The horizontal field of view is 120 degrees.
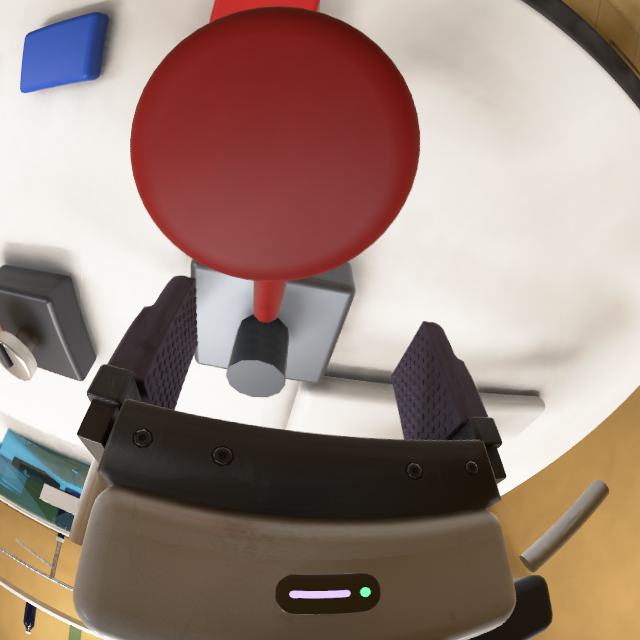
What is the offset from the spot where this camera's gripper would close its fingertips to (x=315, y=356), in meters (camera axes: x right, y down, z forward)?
(0.002, 0.027, 0.141)

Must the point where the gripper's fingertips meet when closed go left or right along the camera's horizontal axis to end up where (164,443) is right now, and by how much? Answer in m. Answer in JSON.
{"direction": "left", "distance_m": 0.026}

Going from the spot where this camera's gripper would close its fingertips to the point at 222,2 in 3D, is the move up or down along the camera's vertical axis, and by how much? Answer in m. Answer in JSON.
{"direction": "up", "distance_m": 0.182}

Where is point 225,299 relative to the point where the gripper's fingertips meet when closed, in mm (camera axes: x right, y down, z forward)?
(-67, -22, 99)

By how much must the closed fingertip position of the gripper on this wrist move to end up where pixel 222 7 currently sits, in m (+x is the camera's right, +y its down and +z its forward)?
(-0.048, -0.179, -0.032)

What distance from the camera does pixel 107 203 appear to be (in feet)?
0.71

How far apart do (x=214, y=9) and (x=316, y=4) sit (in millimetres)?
57

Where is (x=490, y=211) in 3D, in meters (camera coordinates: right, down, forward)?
(0.152, -0.097, 0.232)

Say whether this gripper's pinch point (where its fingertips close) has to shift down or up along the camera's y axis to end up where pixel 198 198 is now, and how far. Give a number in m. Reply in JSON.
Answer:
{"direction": "up", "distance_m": 0.017}

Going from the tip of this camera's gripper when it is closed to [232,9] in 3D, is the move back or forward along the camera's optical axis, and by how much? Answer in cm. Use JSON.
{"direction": "back", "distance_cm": 3.0}

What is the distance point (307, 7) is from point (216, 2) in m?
0.05

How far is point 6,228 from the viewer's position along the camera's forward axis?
0.21 m

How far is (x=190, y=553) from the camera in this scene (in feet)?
0.13

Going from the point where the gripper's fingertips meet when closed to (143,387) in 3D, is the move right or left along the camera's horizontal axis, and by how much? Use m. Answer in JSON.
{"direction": "left", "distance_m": 0.042}

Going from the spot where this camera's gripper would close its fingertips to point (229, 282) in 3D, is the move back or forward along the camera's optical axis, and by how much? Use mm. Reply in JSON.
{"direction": "forward", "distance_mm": 89}

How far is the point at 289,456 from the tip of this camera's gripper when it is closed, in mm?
75

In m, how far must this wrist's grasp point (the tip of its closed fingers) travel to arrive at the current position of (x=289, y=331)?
0.12

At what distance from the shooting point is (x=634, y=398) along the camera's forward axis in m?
1.42

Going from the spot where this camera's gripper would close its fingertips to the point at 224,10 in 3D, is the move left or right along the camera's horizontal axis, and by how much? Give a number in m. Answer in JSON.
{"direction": "left", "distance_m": 0.047}
